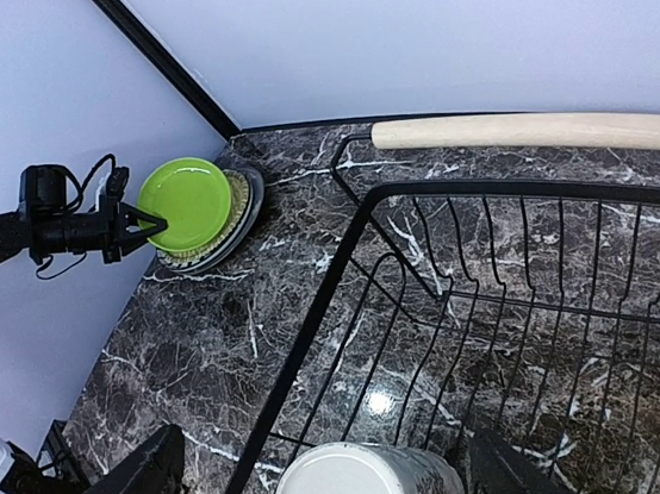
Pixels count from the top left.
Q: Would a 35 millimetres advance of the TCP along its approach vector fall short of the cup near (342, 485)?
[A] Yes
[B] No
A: A
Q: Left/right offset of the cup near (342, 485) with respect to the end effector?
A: Right by 8 millimetres
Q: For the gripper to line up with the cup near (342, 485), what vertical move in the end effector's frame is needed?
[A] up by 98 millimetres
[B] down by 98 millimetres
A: B
